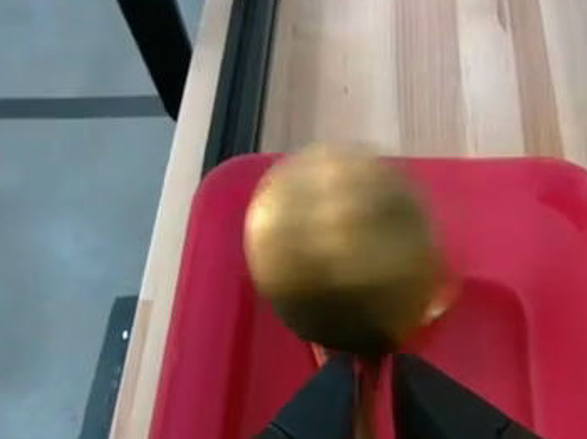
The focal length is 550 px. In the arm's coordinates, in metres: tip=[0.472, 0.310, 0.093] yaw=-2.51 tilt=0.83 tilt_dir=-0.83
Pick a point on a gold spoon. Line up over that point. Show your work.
Gold spoon: pixel (342, 245)
Where the gripper would land: (379, 379)
Gap right in the picture ≈ -0.004 m
Gap up in the picture ≈ 0.018 m
Picture right, in the arm's axes = (cos(yaw), sin(yaw)) = (cos(-2.51), sin(-2.51)) = (-0.807, -0.590)
Picture up, in the arm's axes = (-sin(yaw), cos(yaw)) = (0.590, -0.807)
Move = gap right × picture right + gap up × picture up = -0.004 × (-0.807, -0.590) + 0.018 × (0.590, -0.807) = (0.014, -0.012) m
New position = tip + move = (0.472, 0.310) + (0.014, -0.012) = (0.486, 0.298) m
Length of the move = √(0.014² + (-0.012)²) = 0.018 m
Lined up already (within 0.02 m)? 0.018 < 0.02, so yes
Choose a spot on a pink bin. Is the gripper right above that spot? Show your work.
Pink bin: pixel (552, 314)
Where the gripper would land: (379, 379)
Gap right in the picture ≈ 0.058 m
Gap up in the picture ≈ 0.044 m
Picture right, in the arm's axes = (cos(yaw), sin(yaw)) = (cos(-2.51), sin(-2.51)) = (-0.807, -0.590)
Picture up, in the arm's axes = (-sin(yaw), cos(yaw)) = (0.590, -0.807)
Move = gap right × picture right + gap up × picture up = 0.058 × (-0.807, -0.590) + 0.044 × (0.590, -0.807) = (-0.021, -0.070) m
New position = tip + move = (0.472, 0.310) + (-0.021, -0.070) = (0.451, 0.240) m
Length of the move = √((-0.021)² + (-0.070)²) = 0.073 m
Lined up (within 0.02 m)? 0.073 ≥ 0.02, so no
